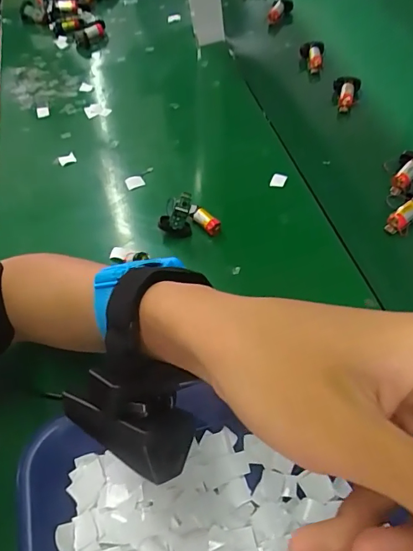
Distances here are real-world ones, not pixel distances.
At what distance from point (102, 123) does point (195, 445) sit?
0.437 meters

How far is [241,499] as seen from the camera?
297 millimetres

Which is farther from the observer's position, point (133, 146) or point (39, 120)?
point (39, 120)

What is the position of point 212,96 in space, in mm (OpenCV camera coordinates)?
(9, -245, 600)

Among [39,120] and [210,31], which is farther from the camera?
[210,31]

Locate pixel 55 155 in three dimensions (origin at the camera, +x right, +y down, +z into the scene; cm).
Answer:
(-18.8, -14.8, 54.3)

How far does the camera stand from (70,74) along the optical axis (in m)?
0.655

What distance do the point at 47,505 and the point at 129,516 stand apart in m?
0.054

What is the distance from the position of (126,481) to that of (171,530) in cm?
4.5

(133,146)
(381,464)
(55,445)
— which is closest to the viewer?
(381,464)

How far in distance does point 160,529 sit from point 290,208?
1.076 ft

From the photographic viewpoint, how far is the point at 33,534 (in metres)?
0.274

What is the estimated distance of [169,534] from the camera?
284 millimetres

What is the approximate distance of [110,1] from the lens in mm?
808

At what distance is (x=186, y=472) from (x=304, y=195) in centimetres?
30.1

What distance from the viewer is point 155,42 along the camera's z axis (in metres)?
0.699

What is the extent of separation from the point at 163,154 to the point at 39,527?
15.50 inches

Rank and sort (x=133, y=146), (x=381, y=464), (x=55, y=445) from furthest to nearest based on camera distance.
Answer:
1. (x=133, y=146)
2. (x=55, y=445)
3. (x=381, y=464)

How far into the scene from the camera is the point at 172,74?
62.8cm

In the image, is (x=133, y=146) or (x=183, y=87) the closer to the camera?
(x=133, y=146)

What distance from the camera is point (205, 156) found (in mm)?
534

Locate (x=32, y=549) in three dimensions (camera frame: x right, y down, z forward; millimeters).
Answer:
(-107, 169, 270)

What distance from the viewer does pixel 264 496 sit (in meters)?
0.296
